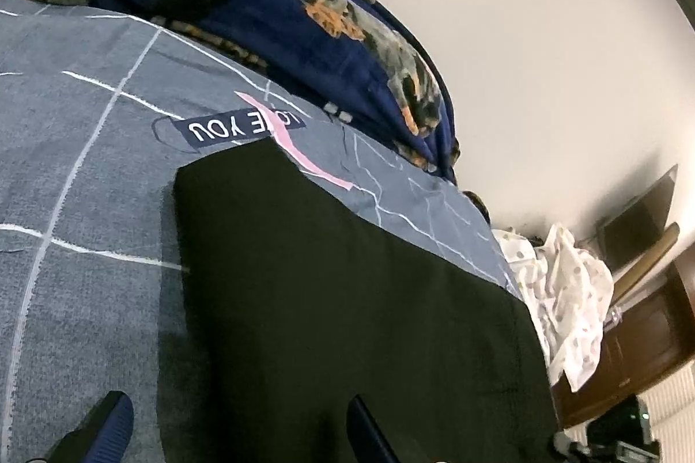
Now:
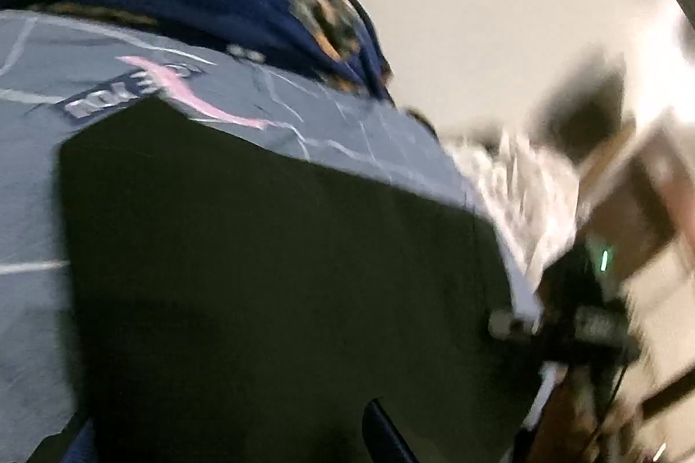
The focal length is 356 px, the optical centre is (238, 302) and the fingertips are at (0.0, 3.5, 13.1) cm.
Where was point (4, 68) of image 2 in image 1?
[132, 72]
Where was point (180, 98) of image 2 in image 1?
[282, 145]
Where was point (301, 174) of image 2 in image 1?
[373, 239]
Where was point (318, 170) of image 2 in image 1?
[388, 237]
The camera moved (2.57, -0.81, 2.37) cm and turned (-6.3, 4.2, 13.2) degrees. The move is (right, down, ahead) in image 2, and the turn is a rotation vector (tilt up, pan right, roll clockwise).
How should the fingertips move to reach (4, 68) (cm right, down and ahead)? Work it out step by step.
Match in image 1: (132, 72)
Lens distortion: too large to triangulate
Depth ≈ 15.7 cm
Right of the camera ≈ -15.4 cm
Down from the camera ≈ -15.4 cm
Offset = (right, down, depth) - fingertips = (-15.4, -15.4, 15.7) - (0.0, 3.5, 13.1) = (-15.4, -18.9, 2.6) cm
Would the fingertips close on that exact spot? no
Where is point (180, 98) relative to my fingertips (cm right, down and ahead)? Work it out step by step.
Match in image 1: (282, 145)
Lens distortion: too large to triangulate
Depth ≈ 22.3 cm
Right of the camera ≈ -4.2 cm
Down from the camera ≈ -14.6 cm
Offset = (right, down, depth) - fingertips = (-4.2, -14.6, 22.3) - (0.0, 3.5, 13.1) = (-4.2, -18.1, 9.2) cm
Would the fingertips close on that exact spot? no
